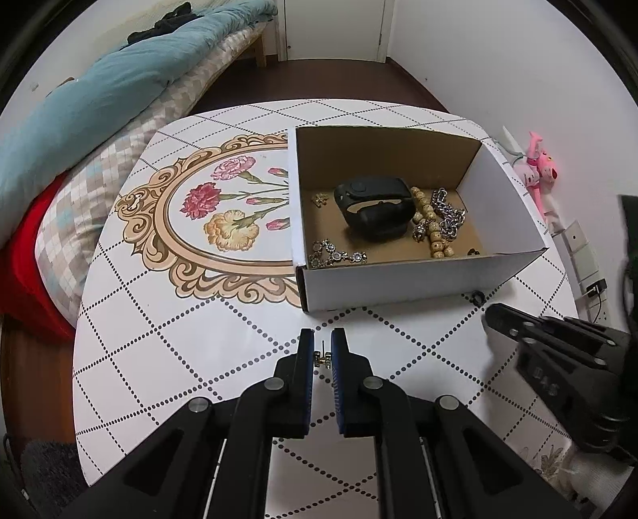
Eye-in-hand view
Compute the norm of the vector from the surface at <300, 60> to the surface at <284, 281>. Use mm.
2240
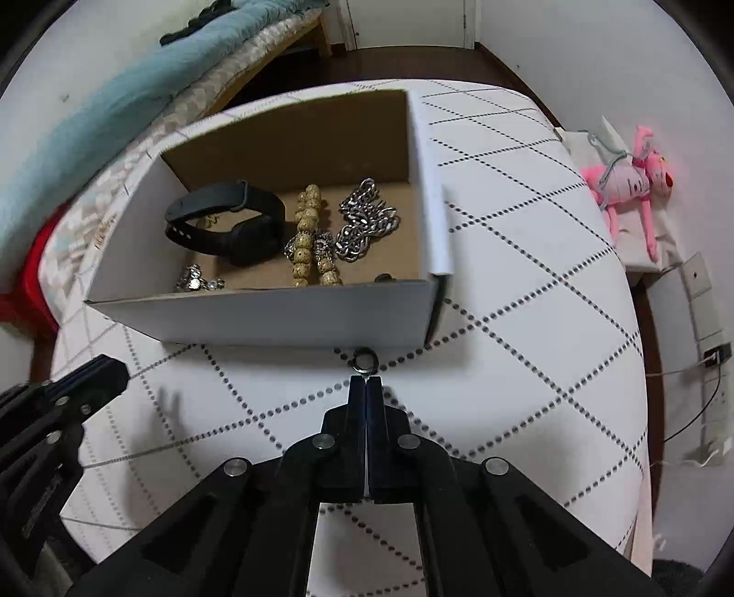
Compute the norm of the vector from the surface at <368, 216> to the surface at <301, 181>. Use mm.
59
